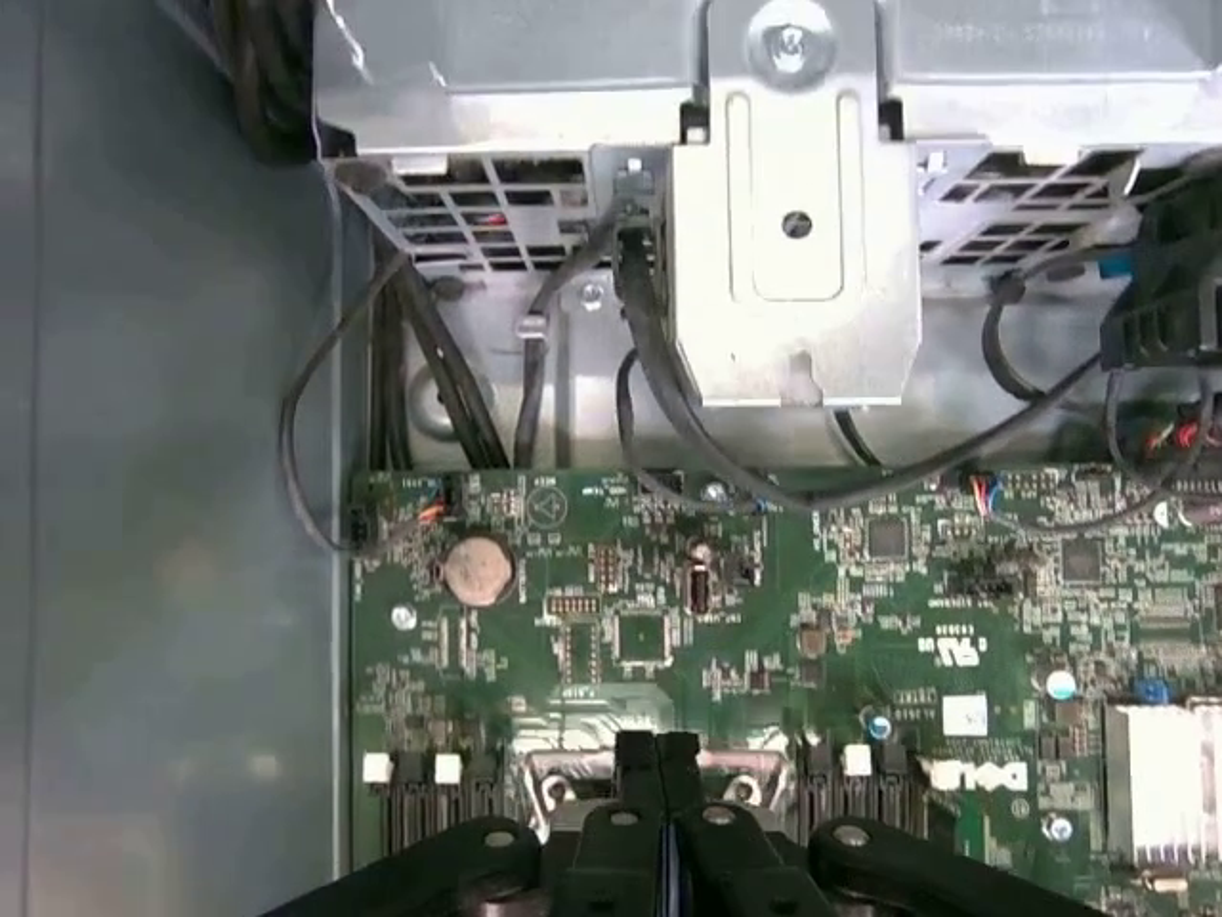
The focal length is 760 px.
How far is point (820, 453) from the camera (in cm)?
24.1
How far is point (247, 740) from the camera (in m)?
0.170
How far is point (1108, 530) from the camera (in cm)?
22.6
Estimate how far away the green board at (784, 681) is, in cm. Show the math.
Physical size ≈ 22.9 cm
Opposite edges: (353, 653), (1117, 703)
Size in the image = √((1117 - 353)² + (703 - 653)²) = 766 px
Distance = focal length · physical size / size in the image = 760 · 22.9 / 766 = 22.7 cm
